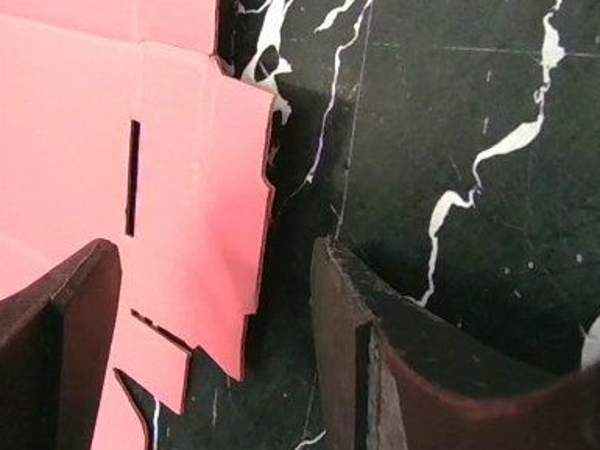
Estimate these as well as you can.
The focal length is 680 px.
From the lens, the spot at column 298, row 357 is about 165 mm away.
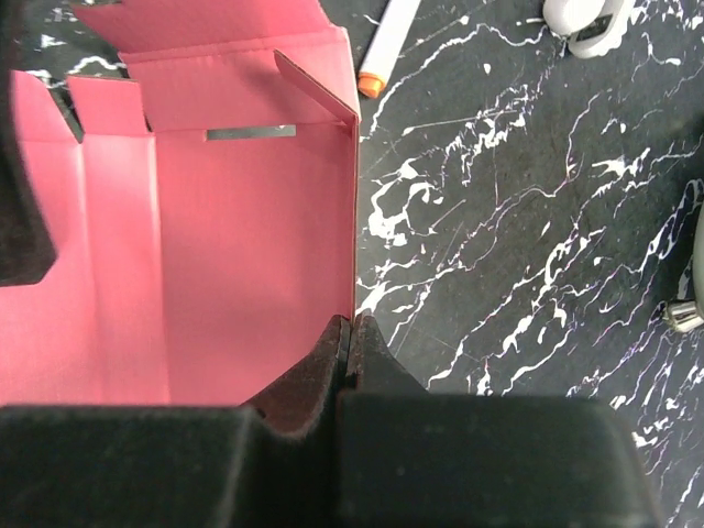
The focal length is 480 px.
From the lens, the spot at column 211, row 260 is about 176 mm away.
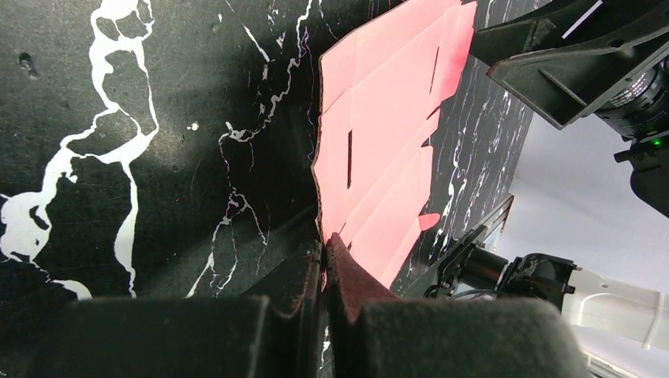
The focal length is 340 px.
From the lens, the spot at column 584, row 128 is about 632 mm away.
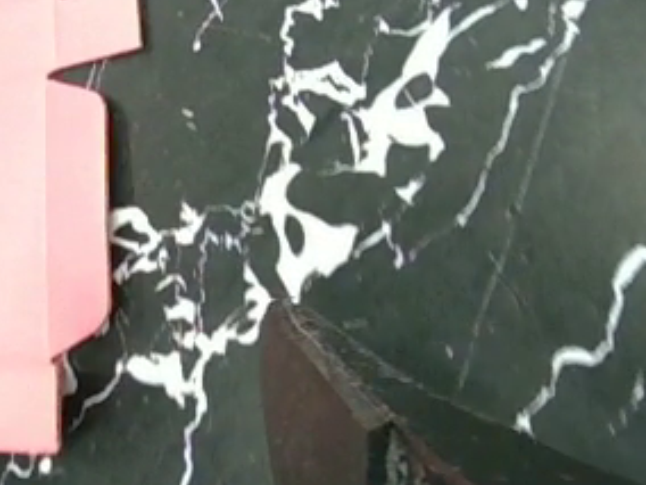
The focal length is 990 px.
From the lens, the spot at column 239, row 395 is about 245 mm away.
